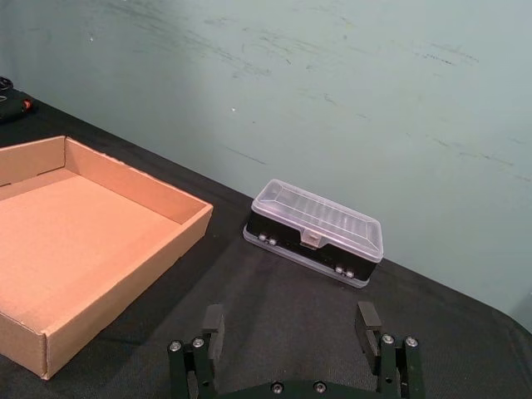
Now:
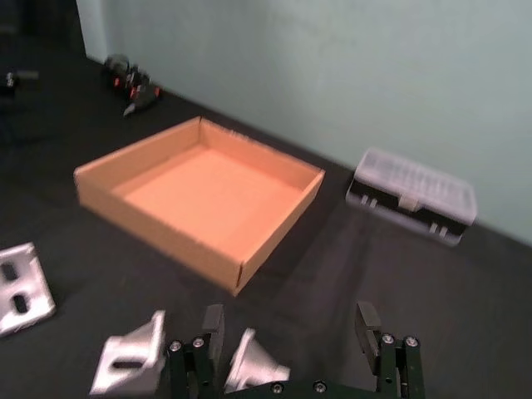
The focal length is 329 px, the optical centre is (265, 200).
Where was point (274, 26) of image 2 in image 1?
[184, 50]
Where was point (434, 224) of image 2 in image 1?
[340, 263]
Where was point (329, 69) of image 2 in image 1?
[242, 98]
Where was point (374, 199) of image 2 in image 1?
[275, 234]
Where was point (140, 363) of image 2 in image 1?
out of view
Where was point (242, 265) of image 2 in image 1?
[46, 338]
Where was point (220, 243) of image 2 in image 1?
[48, 299]
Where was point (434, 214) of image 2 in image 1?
[340, 251]
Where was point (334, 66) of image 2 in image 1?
[247, 95]
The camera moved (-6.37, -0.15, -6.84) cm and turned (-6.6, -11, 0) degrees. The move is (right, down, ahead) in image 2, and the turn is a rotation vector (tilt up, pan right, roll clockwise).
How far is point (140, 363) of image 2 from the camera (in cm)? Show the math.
Match in image 1: out of view, so can't triangulate
Depth by eye ≈ 22.7 cm
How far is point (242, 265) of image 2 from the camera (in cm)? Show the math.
Match in image 1: (46, 338)
Lens distortion: small
Without the rotation = (46, 338) rotated by (6.6, 11, 0) degrees = (134, 284)
Shift in x = 134 − 242 = -108 px
Pixels from centre = 134 − 265 = -131 px
Depth = (focal length × move right − pixels from centre × move ahead) ÷ shift = (329 × (-6.37) − (-131) × (-6.84)) ÷ (-108) = (-2095.73 − 896.04) ÷ (-108) = -2991.77 ÷ (-108) = 27.7 cm
